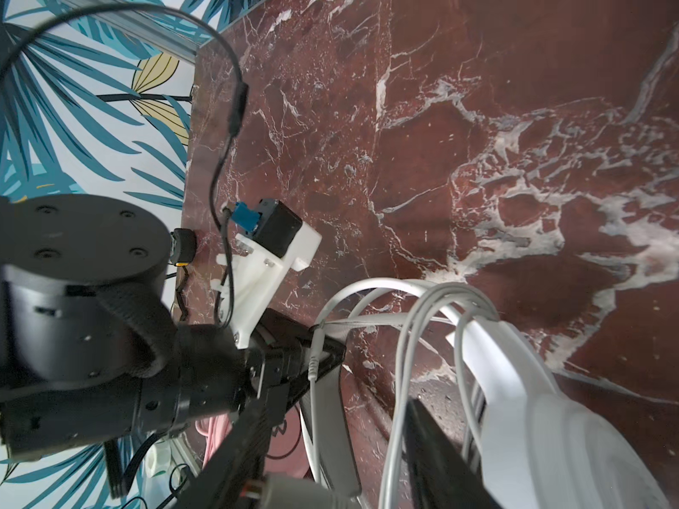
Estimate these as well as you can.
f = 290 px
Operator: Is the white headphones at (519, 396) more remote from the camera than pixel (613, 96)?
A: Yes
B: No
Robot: B
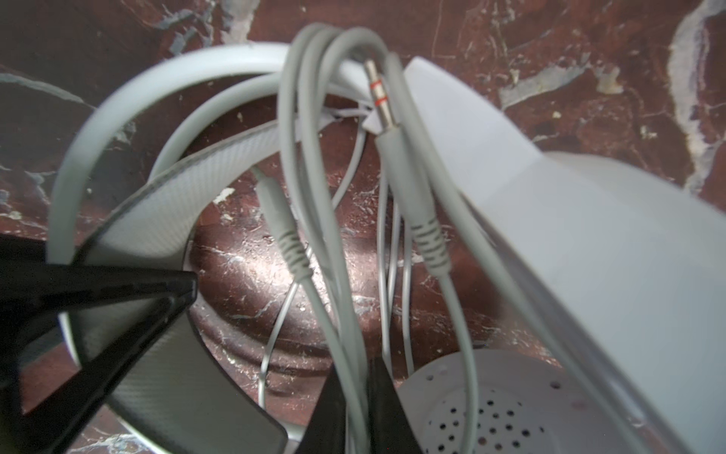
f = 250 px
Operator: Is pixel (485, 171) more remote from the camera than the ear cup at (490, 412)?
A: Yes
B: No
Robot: B
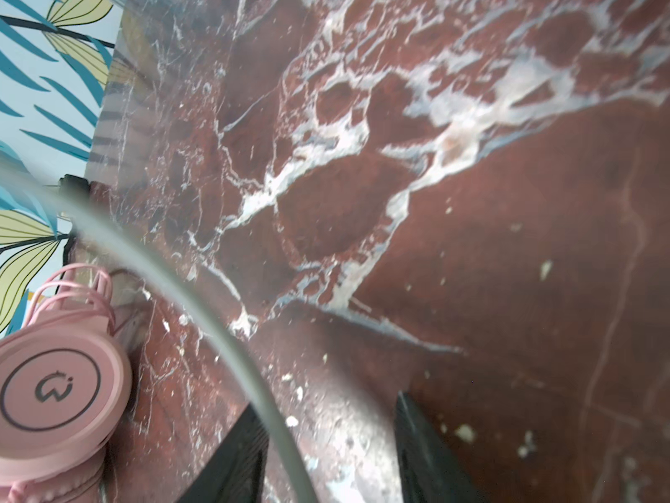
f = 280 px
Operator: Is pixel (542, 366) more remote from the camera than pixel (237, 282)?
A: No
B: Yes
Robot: A
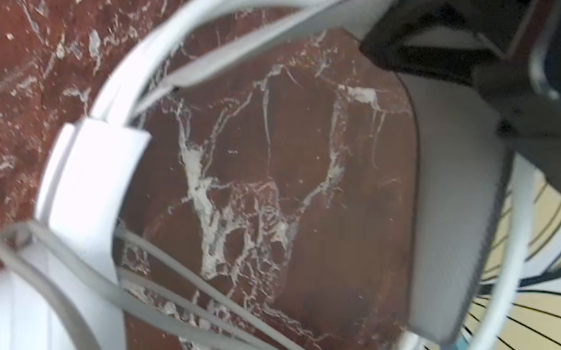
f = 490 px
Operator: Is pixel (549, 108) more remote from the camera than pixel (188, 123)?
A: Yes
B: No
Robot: B
